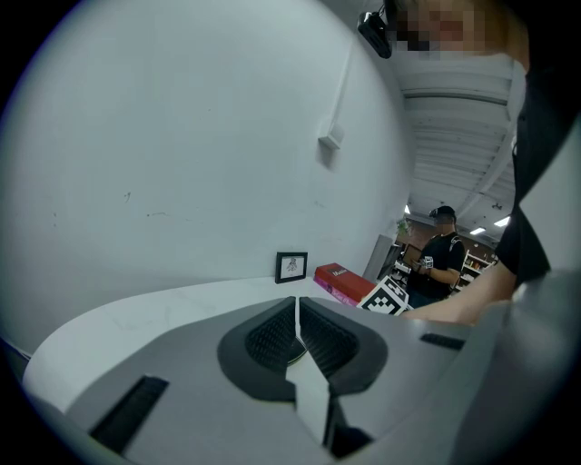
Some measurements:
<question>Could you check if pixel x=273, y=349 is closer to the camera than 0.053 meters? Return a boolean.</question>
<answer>false</answer>
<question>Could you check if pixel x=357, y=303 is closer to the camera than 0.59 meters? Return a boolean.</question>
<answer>true</answer>
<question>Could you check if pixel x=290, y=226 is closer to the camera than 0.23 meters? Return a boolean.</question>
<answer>false</answer>
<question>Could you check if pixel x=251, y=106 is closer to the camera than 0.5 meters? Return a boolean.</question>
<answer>true</answer>
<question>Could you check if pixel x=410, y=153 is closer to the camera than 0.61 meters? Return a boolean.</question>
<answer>false</answer>
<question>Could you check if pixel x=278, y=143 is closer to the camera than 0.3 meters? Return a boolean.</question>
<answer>false</answer>
